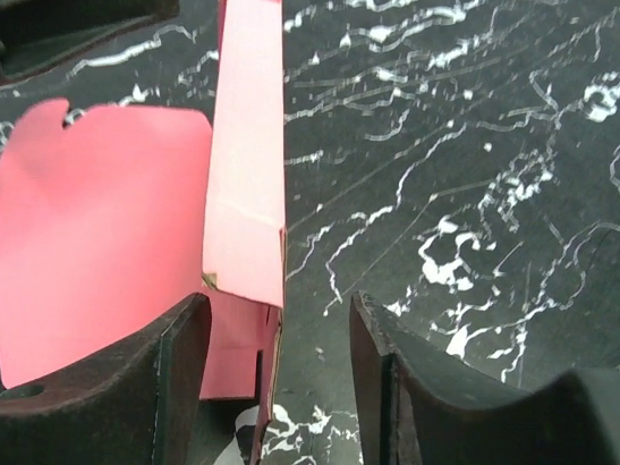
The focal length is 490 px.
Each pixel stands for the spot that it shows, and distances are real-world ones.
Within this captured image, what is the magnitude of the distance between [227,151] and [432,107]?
20.4 centimetres

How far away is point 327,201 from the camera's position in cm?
25.2

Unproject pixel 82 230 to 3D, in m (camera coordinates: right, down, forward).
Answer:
(-0.103, -0.001, 0.219)

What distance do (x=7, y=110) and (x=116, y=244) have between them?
11.0cm

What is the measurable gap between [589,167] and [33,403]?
0.318 meters

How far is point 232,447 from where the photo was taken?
0.573 ft

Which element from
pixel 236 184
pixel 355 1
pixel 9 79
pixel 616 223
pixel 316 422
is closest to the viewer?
pixel 236 184

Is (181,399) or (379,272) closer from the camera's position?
(181,399)

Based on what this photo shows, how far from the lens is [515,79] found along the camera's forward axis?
343mm

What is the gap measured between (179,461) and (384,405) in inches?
2.00

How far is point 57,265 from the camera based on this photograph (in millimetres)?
207

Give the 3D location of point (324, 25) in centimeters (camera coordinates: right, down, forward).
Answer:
(1.0, -14.6, 35.1)

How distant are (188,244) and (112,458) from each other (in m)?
0.158

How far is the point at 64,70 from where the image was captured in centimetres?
28.3

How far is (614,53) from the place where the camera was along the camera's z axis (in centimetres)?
38.6

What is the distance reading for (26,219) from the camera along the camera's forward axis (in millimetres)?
219

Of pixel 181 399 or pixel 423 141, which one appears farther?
pixel 423 141

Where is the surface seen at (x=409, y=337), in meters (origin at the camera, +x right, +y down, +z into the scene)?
(0.021, 0.022, 0.105)

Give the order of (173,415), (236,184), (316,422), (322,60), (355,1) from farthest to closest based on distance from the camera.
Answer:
(355,1)
(322,60)
(316,422)
(236,184)
(173,415)

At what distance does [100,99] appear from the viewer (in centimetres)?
27.3

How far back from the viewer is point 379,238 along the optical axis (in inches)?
9.52

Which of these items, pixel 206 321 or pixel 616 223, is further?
pixel 616 223

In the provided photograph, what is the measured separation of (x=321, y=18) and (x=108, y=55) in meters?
0.150
